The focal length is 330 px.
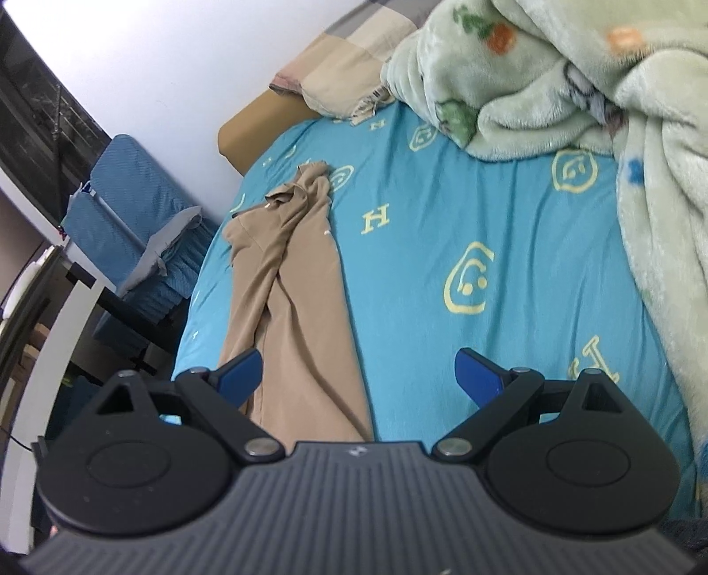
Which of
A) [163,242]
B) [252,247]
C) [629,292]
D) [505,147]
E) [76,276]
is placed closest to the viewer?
[629,292]

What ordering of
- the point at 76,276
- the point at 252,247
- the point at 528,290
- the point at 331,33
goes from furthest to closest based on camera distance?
the point at 331,33
the point at 76,276
the point at 252,247
the point at 528,290

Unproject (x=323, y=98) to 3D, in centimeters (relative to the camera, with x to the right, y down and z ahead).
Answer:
(-10.0, -47.7, 79.4)

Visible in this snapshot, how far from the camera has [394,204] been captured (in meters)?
0.453

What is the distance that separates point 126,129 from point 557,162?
154.2cm

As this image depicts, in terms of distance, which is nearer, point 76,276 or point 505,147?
point 505,147

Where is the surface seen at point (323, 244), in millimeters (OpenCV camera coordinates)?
(-51, -43, 458)

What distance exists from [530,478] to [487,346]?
22.5cm

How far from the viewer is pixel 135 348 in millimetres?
1305

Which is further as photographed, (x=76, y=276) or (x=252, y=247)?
(x=76, y=276)

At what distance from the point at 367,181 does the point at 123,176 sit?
4.196 ft

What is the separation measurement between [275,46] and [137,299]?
3.603ft

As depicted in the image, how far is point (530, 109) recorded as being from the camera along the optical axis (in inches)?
12.00

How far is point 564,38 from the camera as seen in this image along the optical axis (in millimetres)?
197

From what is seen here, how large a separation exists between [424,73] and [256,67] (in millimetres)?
884

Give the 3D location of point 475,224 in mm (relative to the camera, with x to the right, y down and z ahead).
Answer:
(128, -57, 350)

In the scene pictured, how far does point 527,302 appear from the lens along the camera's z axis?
0.850 feet

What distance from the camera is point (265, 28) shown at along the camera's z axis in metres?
0.879

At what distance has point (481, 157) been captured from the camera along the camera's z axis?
0.391m

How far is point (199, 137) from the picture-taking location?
1.142 m

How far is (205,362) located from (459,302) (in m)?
0.386

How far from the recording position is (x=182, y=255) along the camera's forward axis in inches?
43.84

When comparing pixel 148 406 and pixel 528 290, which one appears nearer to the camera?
pixel 148 406
